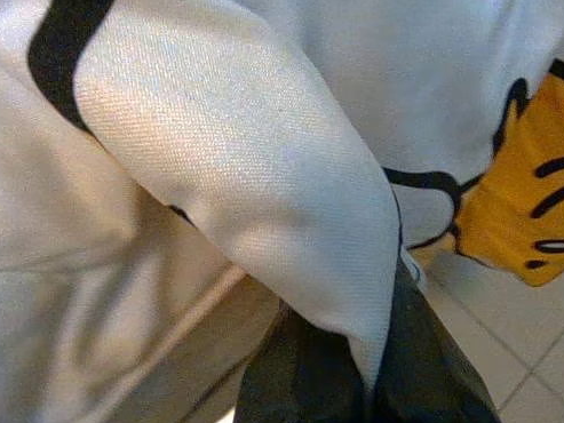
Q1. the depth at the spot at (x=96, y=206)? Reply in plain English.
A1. In camera coordinates, the spot at (x=96, y=206) has a depth of 81 millimetres.

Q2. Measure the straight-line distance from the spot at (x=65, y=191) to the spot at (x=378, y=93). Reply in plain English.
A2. In the real scene, the spot at (x=65, y=191) and the spot at (x=378, y=93) are separated by 64 millimetres, point to point.

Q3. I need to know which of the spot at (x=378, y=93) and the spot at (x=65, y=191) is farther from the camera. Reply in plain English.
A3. From the camera's viewpoint, the farther of the spot at (x=378, y=93) and the spot at (x=65, y=191) is the spot at (x=378, y=93).

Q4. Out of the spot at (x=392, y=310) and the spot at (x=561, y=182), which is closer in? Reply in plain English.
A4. Between the spot at (x=392, y=310) and the spot at (x=561, y=182), the one that comes first in depth is the spot at (x=392, y=310).

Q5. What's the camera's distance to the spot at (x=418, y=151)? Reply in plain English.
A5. From the lens, the spot at (x=418, y=151) is about 120 millimetres away.

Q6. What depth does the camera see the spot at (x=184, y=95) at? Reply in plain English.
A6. The picture puts the spot at (x=184, y=95) at a depth of 59 millimetres.

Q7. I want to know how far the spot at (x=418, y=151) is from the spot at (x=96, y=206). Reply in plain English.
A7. The distance of the spot at (x=418, y=151) from the spot at (x=96, y=206) is about 79 millimetres.

